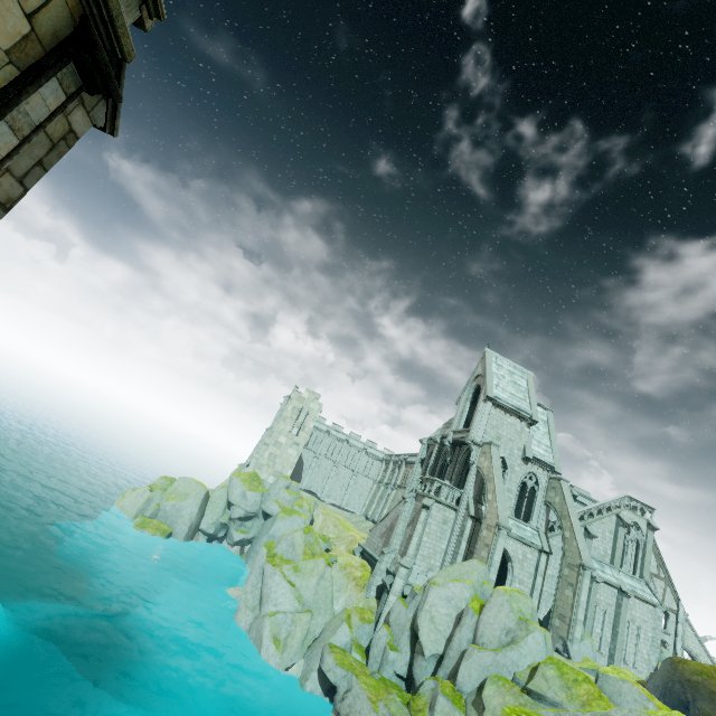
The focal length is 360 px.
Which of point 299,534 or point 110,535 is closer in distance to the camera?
point 299,534

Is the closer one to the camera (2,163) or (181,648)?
(2,163)

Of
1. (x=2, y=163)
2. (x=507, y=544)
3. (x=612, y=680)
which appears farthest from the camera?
(x=507, y=544)

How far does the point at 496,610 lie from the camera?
59.5 feet

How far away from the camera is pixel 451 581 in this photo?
2159 centimetres

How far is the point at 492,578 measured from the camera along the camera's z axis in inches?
890

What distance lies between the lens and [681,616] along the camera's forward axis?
3522 centimetres

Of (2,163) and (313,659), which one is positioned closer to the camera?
(2,163)

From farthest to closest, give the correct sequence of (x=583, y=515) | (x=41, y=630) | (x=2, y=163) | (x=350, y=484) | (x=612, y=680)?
(x=350, y=484)
(x=583, y=515)
(x=41, y=630)
(x=612, y=680)
(x=2, y=163)

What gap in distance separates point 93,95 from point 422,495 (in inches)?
1180

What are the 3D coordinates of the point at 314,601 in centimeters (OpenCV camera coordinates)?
(-309, 1745, 2567)

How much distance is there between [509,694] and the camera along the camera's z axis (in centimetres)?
1499

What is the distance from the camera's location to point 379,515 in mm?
54031

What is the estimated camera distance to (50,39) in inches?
189

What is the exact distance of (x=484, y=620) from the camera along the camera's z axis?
1812cm

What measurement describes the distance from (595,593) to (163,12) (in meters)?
40.2

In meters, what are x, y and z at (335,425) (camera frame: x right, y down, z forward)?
(-4.33, 12.77, 67.56)

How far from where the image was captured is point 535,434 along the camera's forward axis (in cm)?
3278

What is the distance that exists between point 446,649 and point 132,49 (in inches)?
1036

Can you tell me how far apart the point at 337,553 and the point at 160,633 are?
14.4 metres

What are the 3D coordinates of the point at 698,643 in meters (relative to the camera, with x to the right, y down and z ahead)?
(33.39, 28.02, 35.09)

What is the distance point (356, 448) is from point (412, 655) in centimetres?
4328

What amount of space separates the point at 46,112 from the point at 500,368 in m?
34.6
